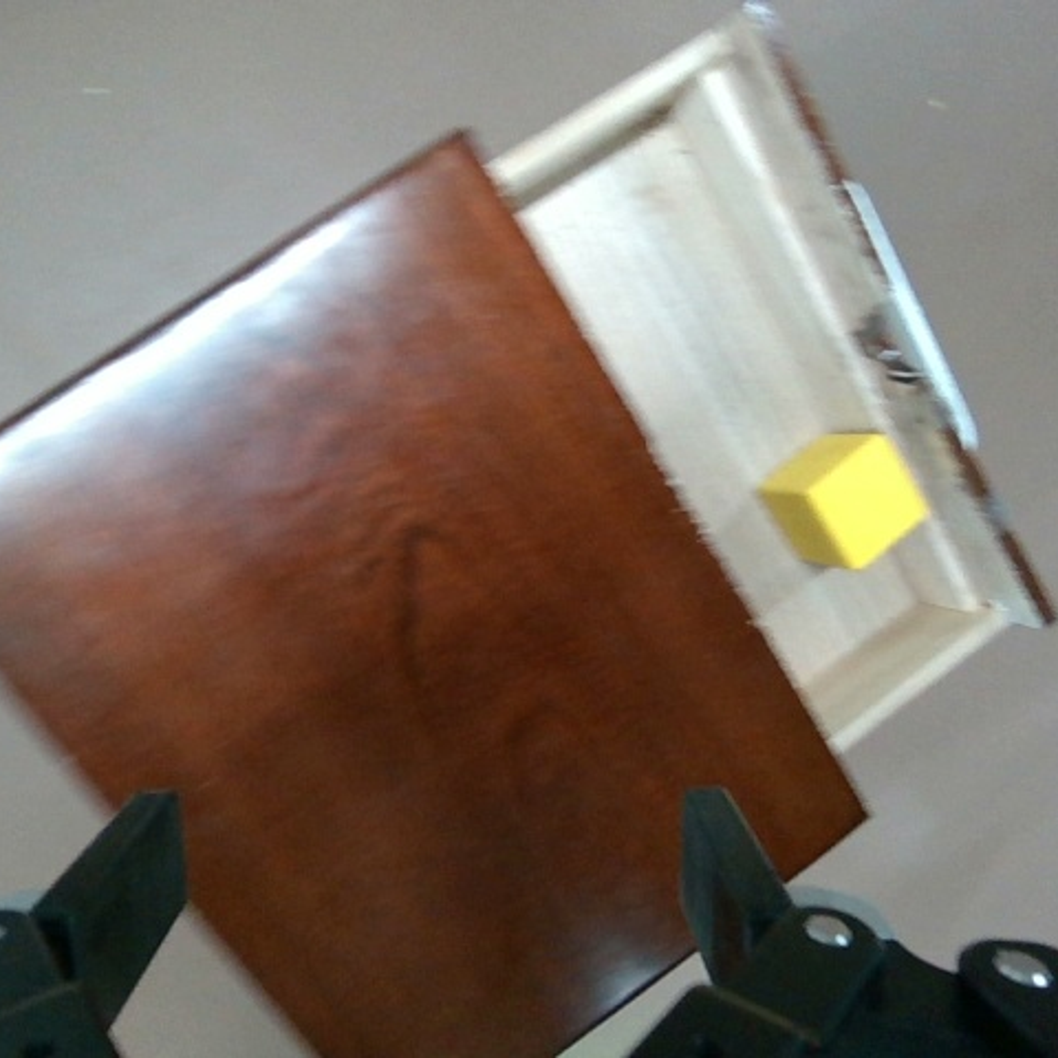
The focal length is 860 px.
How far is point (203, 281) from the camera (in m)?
0.50
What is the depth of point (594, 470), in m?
0.34
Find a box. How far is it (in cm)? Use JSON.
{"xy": [395, 640], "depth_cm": 33.4}
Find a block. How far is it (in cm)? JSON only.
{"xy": [847, 501], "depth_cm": 41.1}
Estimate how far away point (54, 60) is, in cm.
47.5
